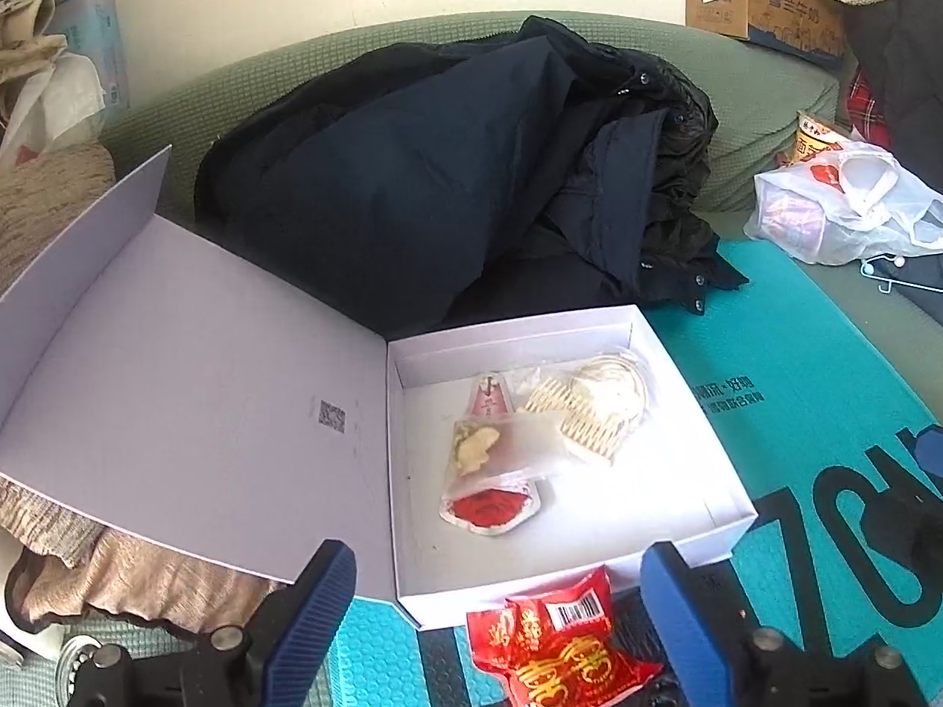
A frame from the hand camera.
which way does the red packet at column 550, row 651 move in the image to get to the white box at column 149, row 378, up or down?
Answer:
up
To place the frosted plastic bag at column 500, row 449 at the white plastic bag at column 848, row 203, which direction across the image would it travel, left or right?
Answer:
right
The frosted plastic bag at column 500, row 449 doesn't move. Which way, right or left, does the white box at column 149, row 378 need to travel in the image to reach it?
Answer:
right
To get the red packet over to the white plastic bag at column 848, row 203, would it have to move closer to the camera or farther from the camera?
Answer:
farther
